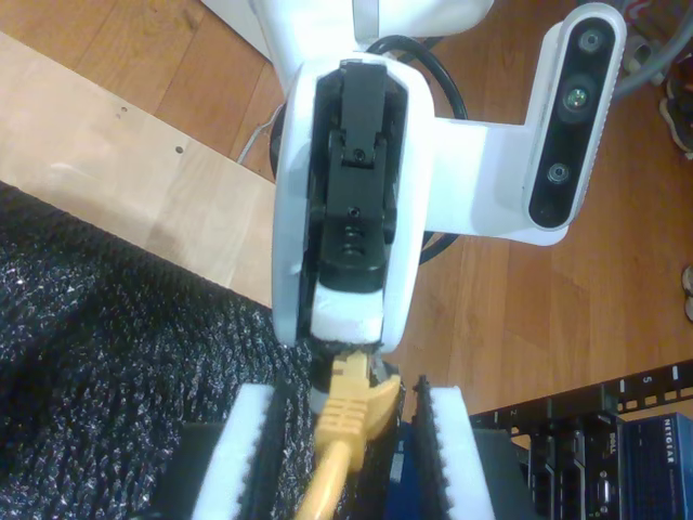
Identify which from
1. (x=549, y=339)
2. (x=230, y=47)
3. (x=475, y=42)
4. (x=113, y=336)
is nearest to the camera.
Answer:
(x=113, y=336)

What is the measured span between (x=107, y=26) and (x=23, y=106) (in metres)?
1.31

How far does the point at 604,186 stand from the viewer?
10.130ft

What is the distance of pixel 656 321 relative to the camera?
9.686 feet

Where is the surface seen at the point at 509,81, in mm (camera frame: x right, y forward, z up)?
(678, 2904, 771)

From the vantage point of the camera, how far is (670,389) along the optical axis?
0.51 metres

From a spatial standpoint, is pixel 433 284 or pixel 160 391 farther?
pixel 433 284

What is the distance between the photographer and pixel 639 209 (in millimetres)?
3216

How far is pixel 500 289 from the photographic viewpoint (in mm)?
2361

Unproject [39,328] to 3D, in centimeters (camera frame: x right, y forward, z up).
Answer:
(-21.4, 45.2, -4.8)

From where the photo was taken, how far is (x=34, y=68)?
64.2cm

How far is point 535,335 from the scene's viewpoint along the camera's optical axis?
7.840 feet

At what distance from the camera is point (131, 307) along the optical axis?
49.6 cm

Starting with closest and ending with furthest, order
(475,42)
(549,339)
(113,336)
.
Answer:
(113,336) < (549,339) < (475,42)

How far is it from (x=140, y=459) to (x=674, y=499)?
1.221ft

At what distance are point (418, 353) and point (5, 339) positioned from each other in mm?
1649

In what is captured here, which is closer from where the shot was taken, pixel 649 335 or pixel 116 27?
pixel 116 27

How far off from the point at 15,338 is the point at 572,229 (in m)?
2.61

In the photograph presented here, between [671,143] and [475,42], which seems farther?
[671,143]

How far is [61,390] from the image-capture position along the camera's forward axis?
448 mm

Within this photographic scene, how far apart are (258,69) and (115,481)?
1.99 metres

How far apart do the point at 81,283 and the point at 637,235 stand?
304.1 centimetres

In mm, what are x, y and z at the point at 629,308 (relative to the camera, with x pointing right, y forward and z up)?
(1178, 2844, -216)
